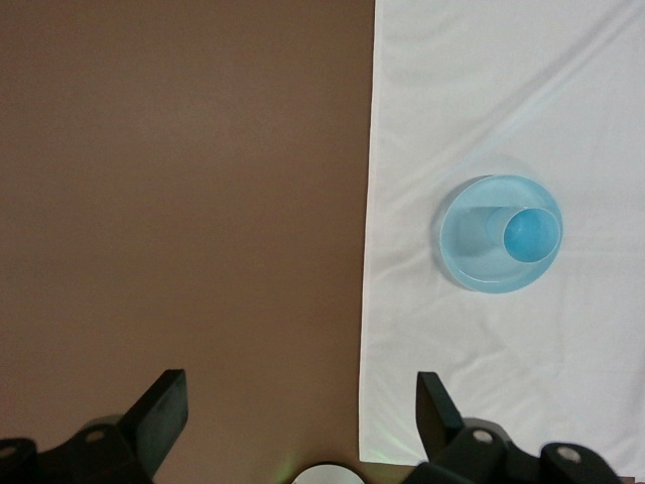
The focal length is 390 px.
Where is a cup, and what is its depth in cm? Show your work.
Pixel: (530, 233)
Edge pixels: (523, 207), (523, 262)
Size in the image = 262 − 207 = 55 px
True size ≈ 7.6 cm
Distance = focal length × true size ÷ size in the image = 390 × 7.6 ÷ 55 = 53.9 cm
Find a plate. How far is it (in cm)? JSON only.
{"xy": [474, 242], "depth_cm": 60.1}
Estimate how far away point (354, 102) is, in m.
0.563
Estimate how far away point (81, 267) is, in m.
0.632
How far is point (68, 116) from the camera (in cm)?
57.7
